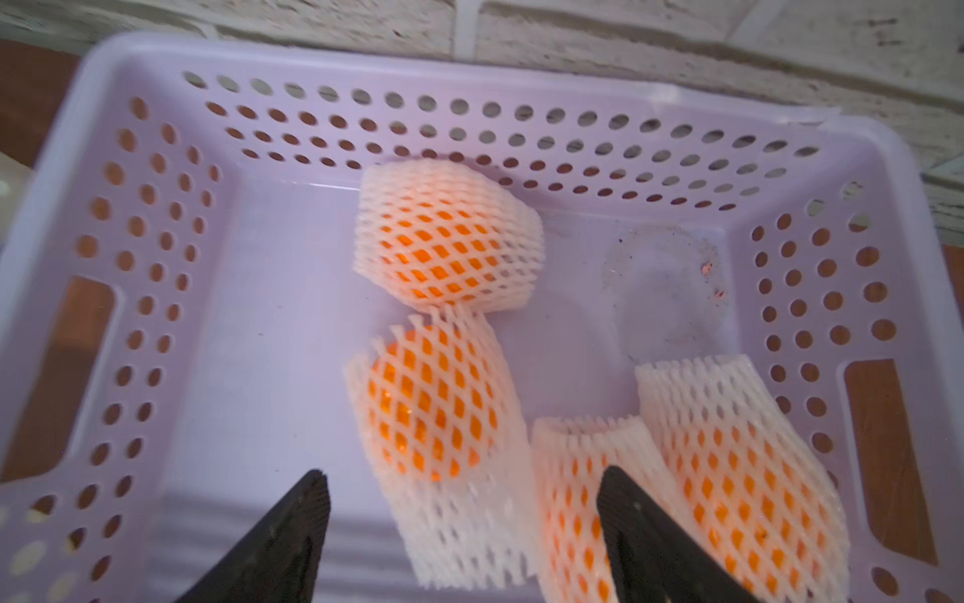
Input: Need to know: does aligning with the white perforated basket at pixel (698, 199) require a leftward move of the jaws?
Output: No
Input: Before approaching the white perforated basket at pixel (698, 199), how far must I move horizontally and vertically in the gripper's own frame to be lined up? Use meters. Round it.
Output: Right by 0.13m, up by 0.05m
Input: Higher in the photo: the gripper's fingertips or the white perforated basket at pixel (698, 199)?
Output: The white perforated basket at pixel (698, 199)
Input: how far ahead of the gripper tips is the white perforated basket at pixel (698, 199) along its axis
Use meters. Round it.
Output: Approx. 0.13m
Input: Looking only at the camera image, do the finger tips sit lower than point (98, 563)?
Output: No
